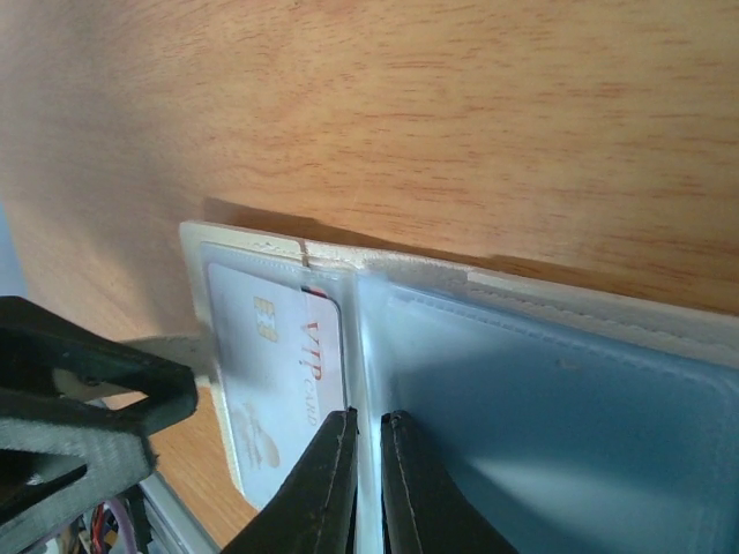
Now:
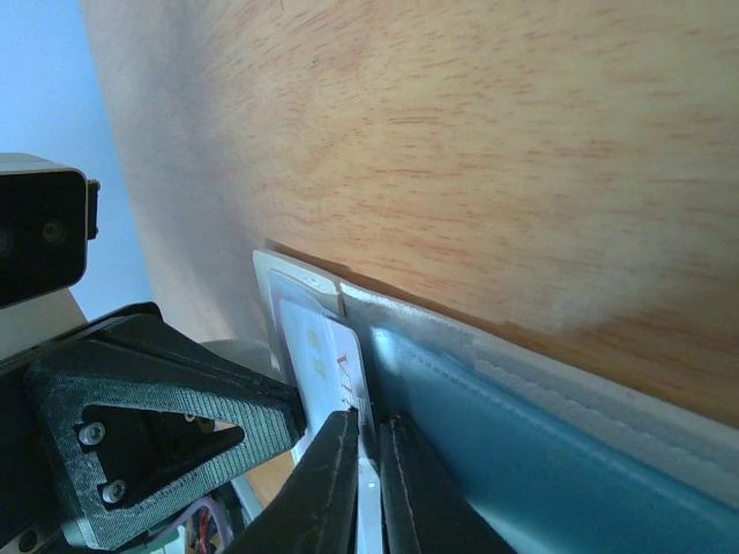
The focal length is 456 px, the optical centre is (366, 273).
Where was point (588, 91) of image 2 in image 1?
[605, 39]
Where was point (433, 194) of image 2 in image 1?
[433, 136]
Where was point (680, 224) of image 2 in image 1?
[677, 152]
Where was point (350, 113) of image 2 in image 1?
[339, 58]
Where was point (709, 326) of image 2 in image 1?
[694, 234]
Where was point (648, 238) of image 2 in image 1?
[648, 165]
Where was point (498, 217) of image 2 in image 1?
[502, 155]
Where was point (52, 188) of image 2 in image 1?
moved
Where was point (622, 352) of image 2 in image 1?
[615, 266]
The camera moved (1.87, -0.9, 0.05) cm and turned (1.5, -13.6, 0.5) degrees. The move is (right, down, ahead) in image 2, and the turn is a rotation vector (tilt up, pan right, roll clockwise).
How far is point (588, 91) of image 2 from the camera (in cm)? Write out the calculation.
Same point in image 1: (605, 39)
Lens distortion: small
Without the rotation = (605, 39) rotated by (-1.5, 13.6, -0.5) degrees = (758, 12)
Parallax in x = 758 - 588 = 170 px
Pixels from centre = 758 - 366 = 392 px
Depth = (focal length * move right - pixels from centre * move ahead) / parallax = (456 * 1.87 - 392 * 0.05) / 170 = (852.72 - 19.6) / 170 = 833.12 / 170 = 4.9 cm
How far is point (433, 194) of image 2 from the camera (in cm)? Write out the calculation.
Same point in image 1: (433, 136)
Lens distortion: small
Without the rotation = (433, 136) rotated by (-1.5, 13.6, -0.5) degrees = (548, 139)
Parallax in x = 548 - 433 = 115 px
Pixels from centre = 548 - 366 = 182 px
Depth = (focal length * move right - pixels from centre * move ahead) / parallax = (456 * 1.87 - 182 * 0.05) / 115 = (852.72 - 9.1) / 115 = 843.62 / 115 = 7.3 cm
